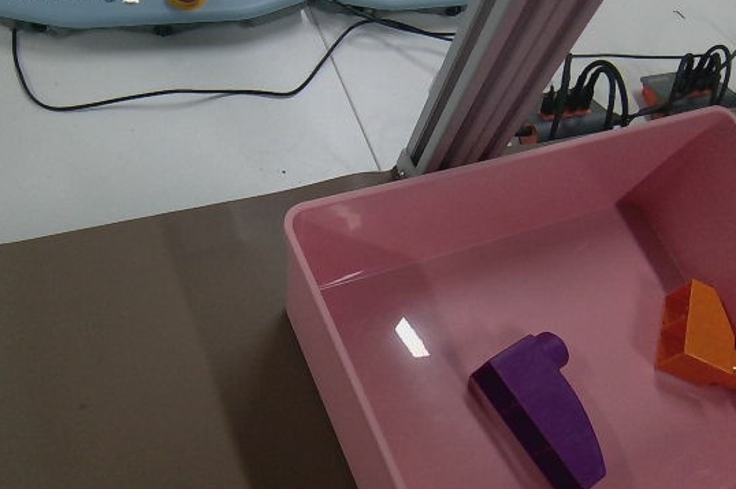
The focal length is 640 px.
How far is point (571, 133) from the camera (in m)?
0.630
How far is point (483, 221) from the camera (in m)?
0.431
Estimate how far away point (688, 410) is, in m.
0.443
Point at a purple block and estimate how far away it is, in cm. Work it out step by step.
Pixel: (521, 381)
Edge pixels: (507, 347), (604, 475)
Size in the image = sqrt((604 - 507)^2 + (475 - 347)^2) = 161 px
Actual size ≈ 9.4 cm
Distance = focal length * actual size / size in the image = 640 * 9.4 / 161 = 37.4 cm
